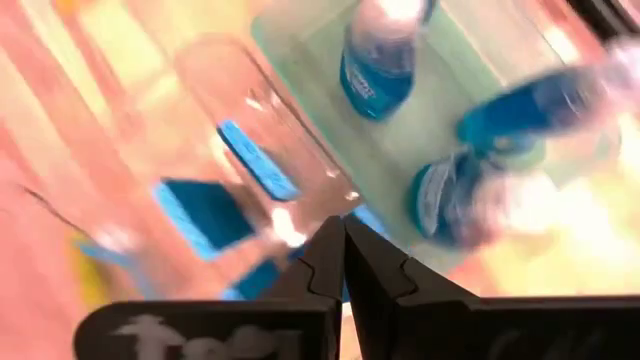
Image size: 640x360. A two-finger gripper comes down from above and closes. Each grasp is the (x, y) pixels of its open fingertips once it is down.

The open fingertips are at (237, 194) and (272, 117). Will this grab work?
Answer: Yes

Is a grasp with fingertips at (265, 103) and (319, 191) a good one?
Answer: No

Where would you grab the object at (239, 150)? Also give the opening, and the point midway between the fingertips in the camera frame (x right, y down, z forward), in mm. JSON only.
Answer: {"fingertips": [[243, 180], [282, 147]], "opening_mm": 38, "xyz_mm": [-41, -11, 242]}

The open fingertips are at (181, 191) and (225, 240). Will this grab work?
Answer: No

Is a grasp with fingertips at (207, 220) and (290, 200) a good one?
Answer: No

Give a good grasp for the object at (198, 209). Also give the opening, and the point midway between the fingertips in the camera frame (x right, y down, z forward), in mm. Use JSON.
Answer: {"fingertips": [[170, 176], [232, 259]], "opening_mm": 78, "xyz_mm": [-87, 29, 240]}

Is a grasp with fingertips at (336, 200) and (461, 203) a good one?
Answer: No

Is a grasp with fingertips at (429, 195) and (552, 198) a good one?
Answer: Yes

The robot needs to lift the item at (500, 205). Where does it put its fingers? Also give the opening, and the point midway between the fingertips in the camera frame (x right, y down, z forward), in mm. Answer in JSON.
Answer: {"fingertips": [[481, 275], [506, 129]], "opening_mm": 81, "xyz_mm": [96, 13, 176]}

